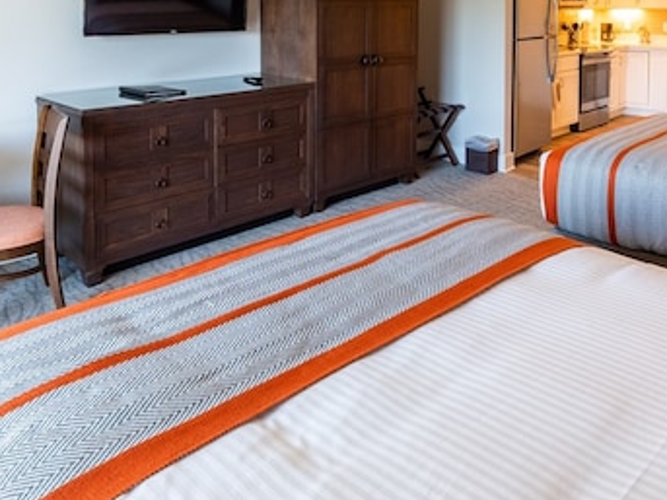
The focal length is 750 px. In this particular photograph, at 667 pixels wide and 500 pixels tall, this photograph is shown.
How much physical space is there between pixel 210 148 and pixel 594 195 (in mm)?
2155

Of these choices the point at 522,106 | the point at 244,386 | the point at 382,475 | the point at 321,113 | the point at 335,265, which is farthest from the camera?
the point at 522,106

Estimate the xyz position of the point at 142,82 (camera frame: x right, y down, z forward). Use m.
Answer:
(-1.18, -1.04, 4.66)

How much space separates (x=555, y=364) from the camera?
1417 millimetres

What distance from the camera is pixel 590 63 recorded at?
8083mm

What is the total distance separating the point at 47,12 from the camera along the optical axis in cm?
412

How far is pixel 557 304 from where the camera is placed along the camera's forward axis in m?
1.68

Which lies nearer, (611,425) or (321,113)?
(611,425)

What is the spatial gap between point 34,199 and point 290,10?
84.3 inches

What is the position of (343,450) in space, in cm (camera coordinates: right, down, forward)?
(2, 31, 116)

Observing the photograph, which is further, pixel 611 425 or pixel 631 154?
pixel 631 154

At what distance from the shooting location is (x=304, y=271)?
185 cm

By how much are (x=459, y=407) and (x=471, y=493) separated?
0.76 feet

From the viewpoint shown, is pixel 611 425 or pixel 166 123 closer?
pixel 611 425

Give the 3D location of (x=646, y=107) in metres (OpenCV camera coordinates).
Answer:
(3.80, -1.72, 8.96)

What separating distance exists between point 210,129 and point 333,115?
1.08 metres

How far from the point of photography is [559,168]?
368 cm

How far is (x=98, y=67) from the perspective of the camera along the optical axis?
4.42 m

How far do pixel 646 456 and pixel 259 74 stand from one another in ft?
14.8

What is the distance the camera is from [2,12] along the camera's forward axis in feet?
13.0

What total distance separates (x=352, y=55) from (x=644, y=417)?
4.27 meters

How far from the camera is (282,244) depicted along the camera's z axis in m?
2.06

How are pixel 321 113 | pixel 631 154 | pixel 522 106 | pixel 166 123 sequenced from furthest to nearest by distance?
pixel 522 106
pixel 321 113
pixel 166 123
pixel 631 154
